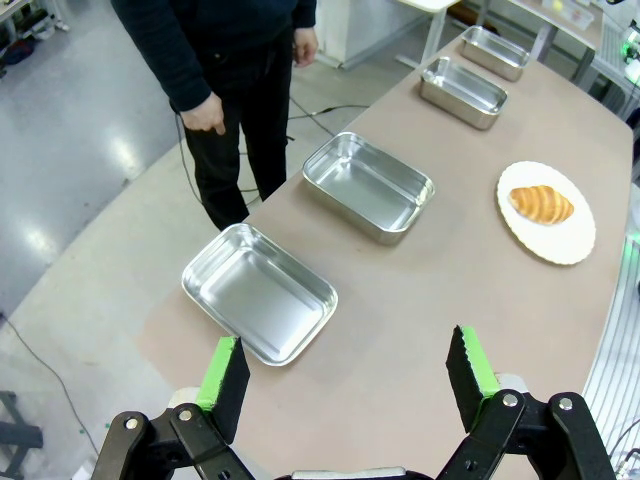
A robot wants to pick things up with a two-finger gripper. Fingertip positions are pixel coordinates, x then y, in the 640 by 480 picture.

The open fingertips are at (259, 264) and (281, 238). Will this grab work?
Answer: Yes

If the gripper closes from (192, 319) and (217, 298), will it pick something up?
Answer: Yes

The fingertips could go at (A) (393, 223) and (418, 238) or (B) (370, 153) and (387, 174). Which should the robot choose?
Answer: A

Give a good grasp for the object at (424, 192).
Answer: [[310, 212], [348, 199]]

